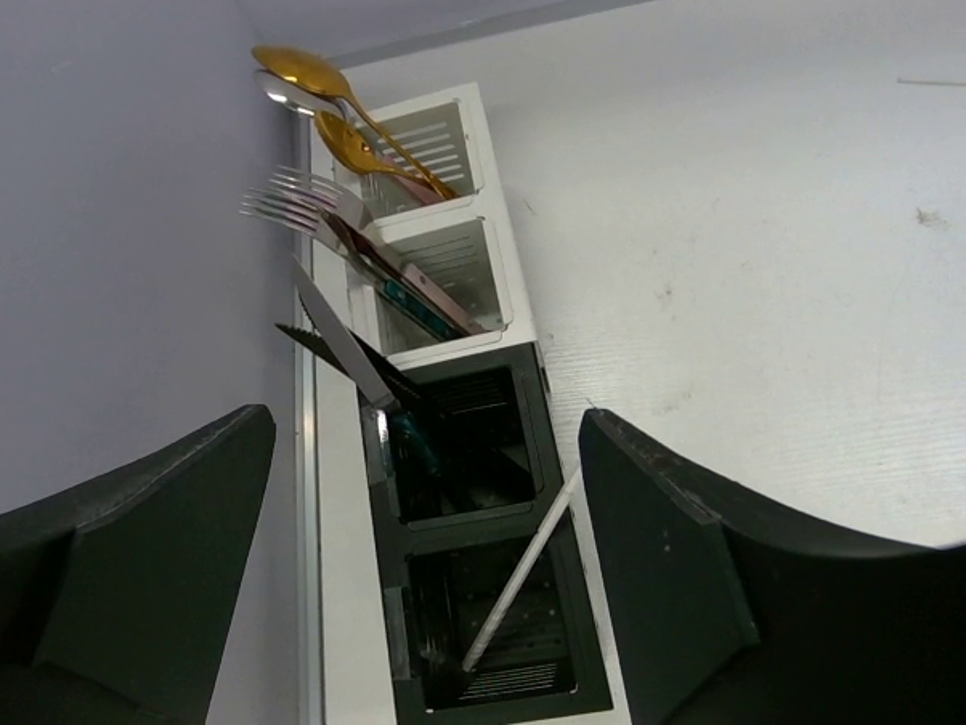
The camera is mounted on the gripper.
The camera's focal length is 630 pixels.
### how far is the hand from the gold spoon at 297,66 at the finger tips
I need it in centimetres. Just the number.
33.3

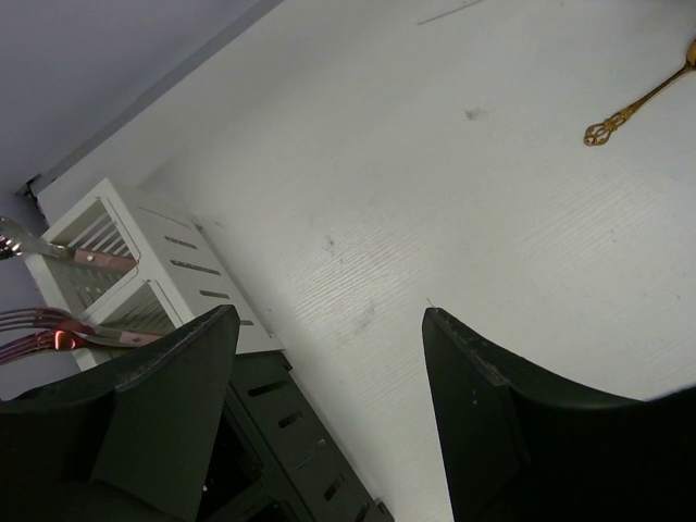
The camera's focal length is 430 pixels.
### how far is the hand from the slim utensil at 598,133 at the finger tips
I need it in centimetres. Just the number.
37.3

